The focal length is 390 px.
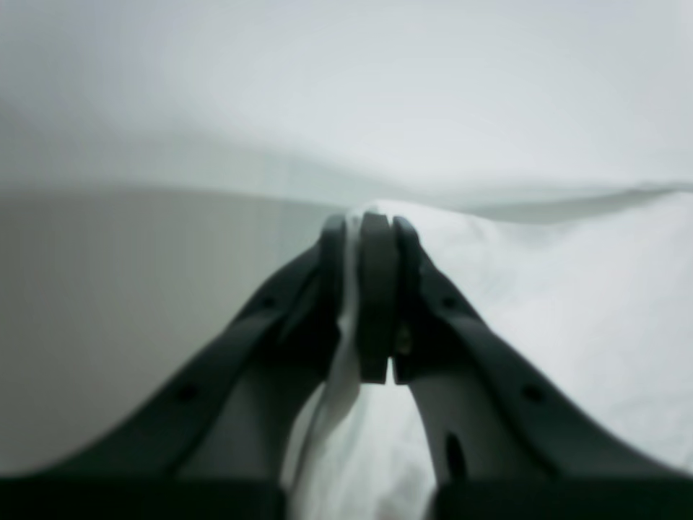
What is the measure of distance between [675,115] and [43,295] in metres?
0.31

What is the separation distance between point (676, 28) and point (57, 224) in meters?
0.32

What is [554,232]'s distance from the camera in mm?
188

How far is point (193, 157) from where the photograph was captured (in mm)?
158

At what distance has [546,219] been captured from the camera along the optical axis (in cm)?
18.7

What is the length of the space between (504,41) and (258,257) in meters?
0.16

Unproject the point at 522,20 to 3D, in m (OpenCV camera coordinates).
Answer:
(0.089, -0.121, 0.194)

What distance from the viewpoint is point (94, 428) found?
0.469 feet

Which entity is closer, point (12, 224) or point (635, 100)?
point (12, 224)

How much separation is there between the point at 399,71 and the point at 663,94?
0.15 m

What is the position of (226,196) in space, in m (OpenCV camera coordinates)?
(-0.047, -0.025, 0.159)

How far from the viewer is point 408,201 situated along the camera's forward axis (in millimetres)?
173

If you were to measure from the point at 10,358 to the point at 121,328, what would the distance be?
0.119ft

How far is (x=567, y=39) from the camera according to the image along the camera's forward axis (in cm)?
19.7

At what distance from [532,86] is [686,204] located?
113 mm

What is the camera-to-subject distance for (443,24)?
18.5 cm

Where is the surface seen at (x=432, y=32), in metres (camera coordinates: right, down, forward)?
(0.041, -0.107, 0.183)

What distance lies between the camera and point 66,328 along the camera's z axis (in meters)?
0.14

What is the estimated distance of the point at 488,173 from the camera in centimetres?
18.1
